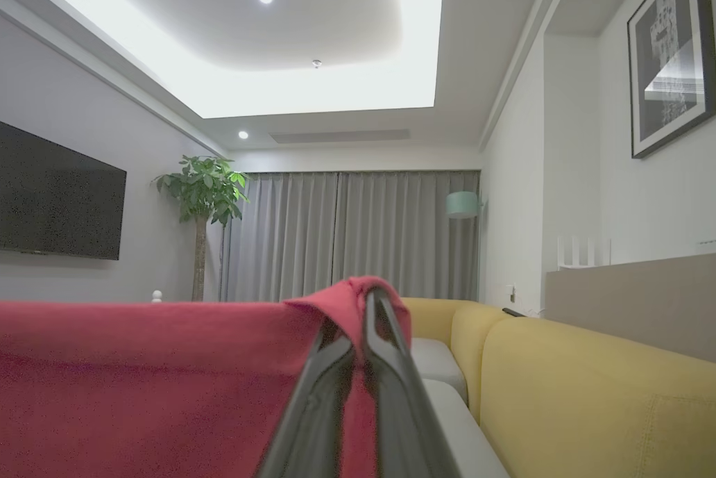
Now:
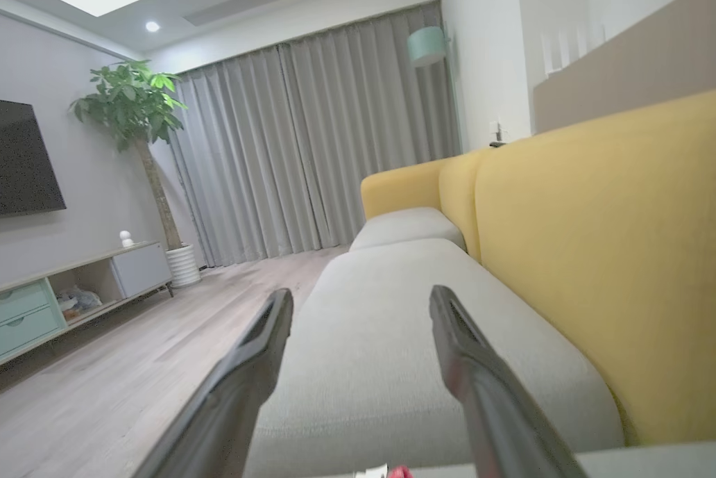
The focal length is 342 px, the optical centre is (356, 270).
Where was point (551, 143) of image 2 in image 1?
[551, 339]
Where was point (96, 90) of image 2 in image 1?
[181, 171]
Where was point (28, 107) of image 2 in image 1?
[123, 173]
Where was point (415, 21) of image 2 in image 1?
[456, 181]
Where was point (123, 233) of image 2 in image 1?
[156, 292]
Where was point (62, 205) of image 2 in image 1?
[115, 257]
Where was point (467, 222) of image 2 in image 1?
[473, 373]
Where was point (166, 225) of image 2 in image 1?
[195, 293]
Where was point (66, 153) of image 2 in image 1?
[137, 214]
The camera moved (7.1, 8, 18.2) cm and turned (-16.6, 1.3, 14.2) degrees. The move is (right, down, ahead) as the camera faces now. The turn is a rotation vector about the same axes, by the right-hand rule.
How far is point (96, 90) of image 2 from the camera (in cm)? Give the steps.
Same point in image 1: (181, 171)
Lens distortion: too large to triangulate
Depth by eye ~ 277.4 cm
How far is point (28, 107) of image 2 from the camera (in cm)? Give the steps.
Same point in image 1: (123, 173)
Lens distortion: too large to triangulate
Depth by eye ~ 215.3 cm
